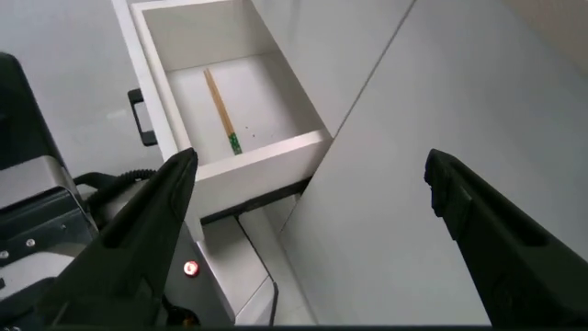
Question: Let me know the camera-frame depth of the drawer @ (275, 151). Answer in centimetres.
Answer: 38.5

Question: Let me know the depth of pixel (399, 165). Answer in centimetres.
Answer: 26.4

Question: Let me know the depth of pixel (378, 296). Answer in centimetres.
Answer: 37.2

